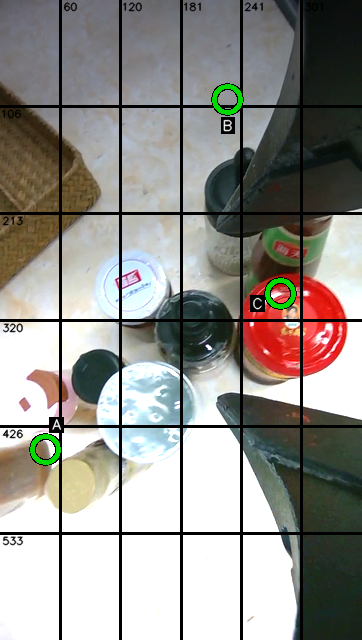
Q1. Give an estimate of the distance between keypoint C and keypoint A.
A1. 27.9 cm

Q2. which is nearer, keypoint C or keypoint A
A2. keypoint C

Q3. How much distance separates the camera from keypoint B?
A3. 41.4 cm

